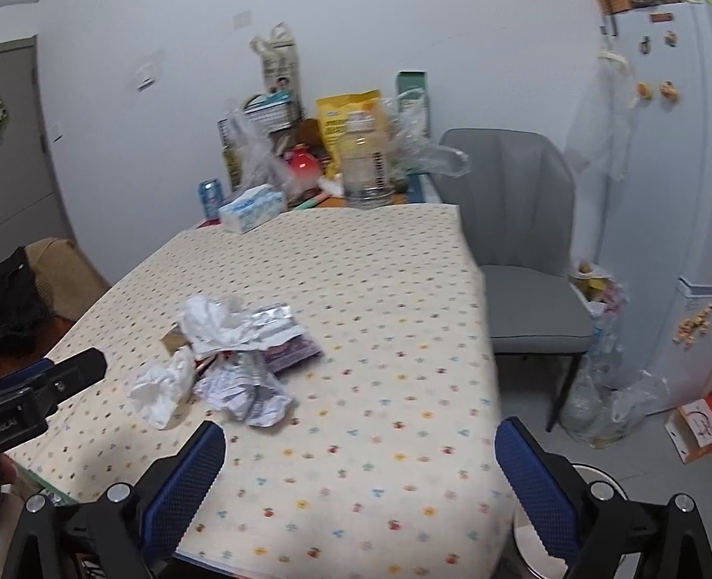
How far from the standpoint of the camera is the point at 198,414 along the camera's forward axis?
0.290m

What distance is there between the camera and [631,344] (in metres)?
0.919

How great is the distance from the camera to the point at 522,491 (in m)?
0.079

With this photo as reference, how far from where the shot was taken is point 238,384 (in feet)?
0.844

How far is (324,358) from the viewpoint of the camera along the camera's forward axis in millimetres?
345

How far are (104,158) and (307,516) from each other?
5.809 feet

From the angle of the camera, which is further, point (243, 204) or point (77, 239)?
point (77, 239)

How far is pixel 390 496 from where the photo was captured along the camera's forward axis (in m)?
0.205

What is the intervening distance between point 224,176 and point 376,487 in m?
1.306

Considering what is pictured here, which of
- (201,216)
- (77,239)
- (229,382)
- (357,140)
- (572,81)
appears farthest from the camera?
(77,239)

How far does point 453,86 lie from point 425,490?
3.851ft

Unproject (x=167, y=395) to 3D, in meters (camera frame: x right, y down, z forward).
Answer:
(-0.180, 0.096, 0.279)

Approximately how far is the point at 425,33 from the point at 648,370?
1.350m

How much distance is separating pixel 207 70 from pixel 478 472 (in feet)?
4.716

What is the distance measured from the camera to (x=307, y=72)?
3.331 feet

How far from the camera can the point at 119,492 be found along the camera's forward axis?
2.25 inches

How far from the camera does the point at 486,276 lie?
41.05 inches

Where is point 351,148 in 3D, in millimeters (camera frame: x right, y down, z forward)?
(-11, -316, 719)

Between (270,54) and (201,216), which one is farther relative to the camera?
(201,216)

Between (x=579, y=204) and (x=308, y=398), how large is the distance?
1296mm

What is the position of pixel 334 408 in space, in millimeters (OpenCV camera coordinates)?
(-19, 103, 284)

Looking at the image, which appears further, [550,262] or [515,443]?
[550,262]

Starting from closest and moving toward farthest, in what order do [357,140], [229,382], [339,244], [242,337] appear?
[229,382], [242,337], [339,244], [357,140]
